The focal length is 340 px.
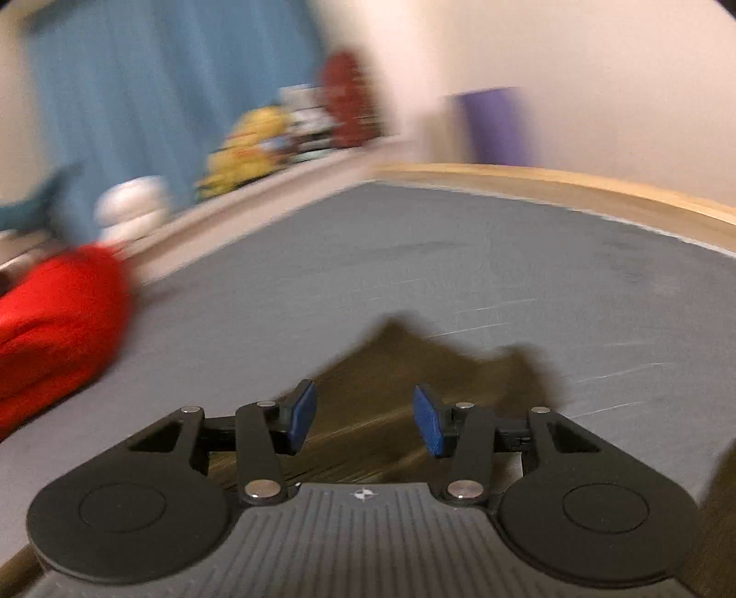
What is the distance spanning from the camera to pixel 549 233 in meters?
0.410

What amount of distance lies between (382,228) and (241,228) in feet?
2.079

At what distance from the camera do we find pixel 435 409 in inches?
3.99

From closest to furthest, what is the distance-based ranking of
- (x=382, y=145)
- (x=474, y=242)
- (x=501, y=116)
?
(x=474, y=242) → (x=501, y=116) → (x=382, y=145)

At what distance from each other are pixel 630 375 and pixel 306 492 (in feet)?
0.780

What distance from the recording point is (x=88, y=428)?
0.374m

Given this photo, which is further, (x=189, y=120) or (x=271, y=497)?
(x=189, y=120)

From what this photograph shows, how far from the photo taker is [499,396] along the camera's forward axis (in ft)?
0.656

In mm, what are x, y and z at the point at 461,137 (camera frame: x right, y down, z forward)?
(325, -606, 1060)

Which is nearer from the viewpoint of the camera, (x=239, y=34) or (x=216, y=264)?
(x=216, y=264)

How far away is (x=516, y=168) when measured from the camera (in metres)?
0.612

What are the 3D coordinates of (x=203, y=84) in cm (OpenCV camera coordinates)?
(-84.1, -114.9, 130.8)

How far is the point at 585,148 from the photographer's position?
0.720 m

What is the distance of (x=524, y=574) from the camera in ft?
0.116

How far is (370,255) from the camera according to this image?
1.770 ft

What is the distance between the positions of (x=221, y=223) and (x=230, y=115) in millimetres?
809

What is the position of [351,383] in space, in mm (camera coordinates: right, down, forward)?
(-13, 56, 254)

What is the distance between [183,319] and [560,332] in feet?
2.068

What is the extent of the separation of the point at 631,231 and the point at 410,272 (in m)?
0.314

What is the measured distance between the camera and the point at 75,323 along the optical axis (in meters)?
0.482

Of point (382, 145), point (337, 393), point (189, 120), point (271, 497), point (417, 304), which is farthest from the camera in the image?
point (189, 120)

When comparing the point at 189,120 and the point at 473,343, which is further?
the point at 189,120

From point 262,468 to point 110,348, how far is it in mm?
709
